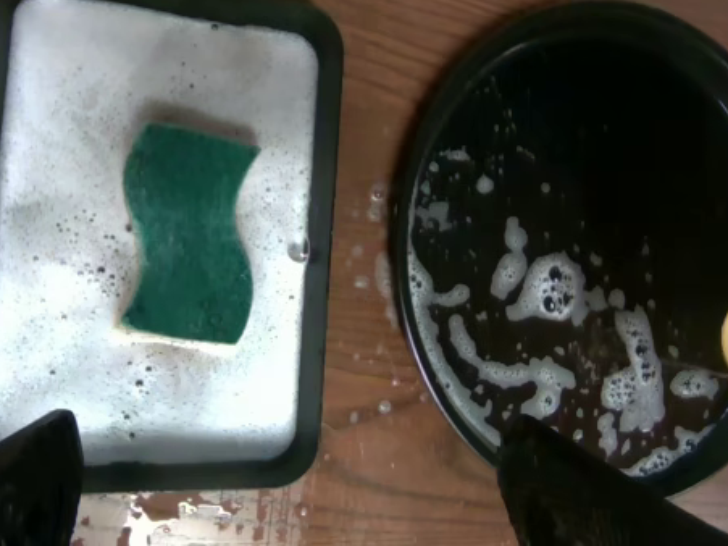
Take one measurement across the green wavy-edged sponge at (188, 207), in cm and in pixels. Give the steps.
Real span ≈ 11.2 cm
Edge pixels: (183, 338), (192, 131)
Span in the image = √((192 − 183)² + (338 − 131)²) = 207 px
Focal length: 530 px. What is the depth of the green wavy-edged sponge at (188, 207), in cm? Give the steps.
Distance = focal length × real span / span in the image = 530 × 11.2 / 207 = 28.7 cm
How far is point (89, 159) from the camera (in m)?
0.293
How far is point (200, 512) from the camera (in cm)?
31.5
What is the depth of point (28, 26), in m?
0.284
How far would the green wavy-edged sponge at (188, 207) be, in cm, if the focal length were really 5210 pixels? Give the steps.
Distance = focal length × real span / span in the image = 5210 × 11.2 / 207 = 281.9 cm
